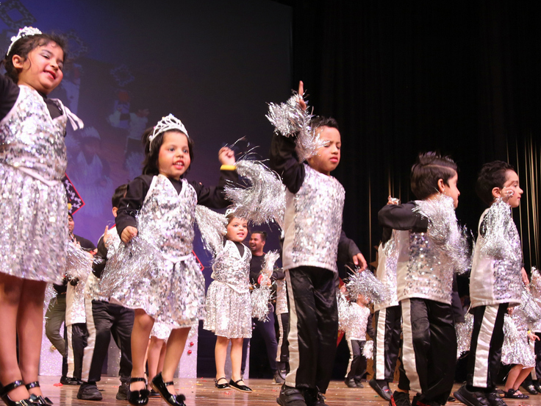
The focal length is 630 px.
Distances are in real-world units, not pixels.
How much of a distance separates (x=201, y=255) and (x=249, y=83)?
8.88 ft

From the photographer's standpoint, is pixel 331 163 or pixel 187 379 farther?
pixel 187 379

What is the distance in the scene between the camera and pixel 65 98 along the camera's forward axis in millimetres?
7302

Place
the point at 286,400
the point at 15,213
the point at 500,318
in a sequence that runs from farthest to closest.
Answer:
the point at 500,318, the point at 286,400, the point at 15,213

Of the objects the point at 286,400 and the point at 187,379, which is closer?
the point at 286,400

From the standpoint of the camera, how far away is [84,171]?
737 centimetres

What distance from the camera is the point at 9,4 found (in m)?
7.14

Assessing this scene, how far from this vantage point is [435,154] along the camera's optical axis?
10.8 ft

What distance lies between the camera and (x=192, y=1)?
8.80 metres

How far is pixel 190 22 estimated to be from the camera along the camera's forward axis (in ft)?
28.6

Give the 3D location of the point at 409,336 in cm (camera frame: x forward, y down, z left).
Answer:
(293, 63, -66)

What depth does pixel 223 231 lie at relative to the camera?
3.53 metres

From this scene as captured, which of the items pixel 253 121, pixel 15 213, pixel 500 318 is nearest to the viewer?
pixel 15 213

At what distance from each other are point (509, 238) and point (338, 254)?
952 mm

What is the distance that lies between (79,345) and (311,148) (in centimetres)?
428

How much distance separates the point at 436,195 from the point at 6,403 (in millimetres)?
2146

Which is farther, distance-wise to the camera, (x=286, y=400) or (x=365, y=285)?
(x=365, y=285)

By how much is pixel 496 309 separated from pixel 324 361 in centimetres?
107

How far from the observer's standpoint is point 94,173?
743 cm

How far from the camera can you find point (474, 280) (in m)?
3.45

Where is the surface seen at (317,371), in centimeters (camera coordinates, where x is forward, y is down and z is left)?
(289, 78, -22)

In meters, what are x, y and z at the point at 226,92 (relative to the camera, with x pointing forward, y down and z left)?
(8.87, -1.55, 0.62)

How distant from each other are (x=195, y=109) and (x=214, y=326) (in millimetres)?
3892
